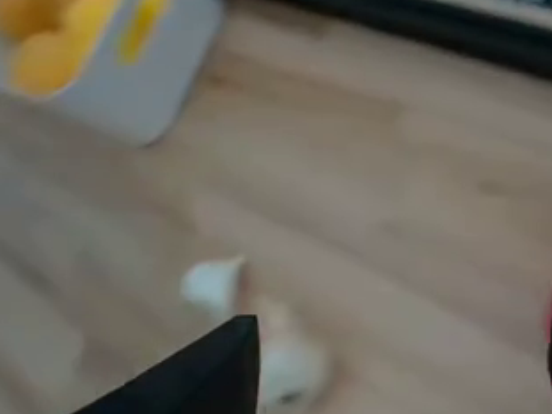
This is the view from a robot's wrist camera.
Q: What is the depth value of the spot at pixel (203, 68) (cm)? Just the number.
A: 41.4
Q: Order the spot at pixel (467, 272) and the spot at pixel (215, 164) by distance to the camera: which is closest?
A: spot at pixel (467, 272)
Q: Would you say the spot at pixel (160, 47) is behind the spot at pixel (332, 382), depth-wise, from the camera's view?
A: Yes.
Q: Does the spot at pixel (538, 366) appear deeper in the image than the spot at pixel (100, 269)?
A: No.
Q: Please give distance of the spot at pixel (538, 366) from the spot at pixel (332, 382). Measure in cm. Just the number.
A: 10.3
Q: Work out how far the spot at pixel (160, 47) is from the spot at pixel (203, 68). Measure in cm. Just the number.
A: 4.2
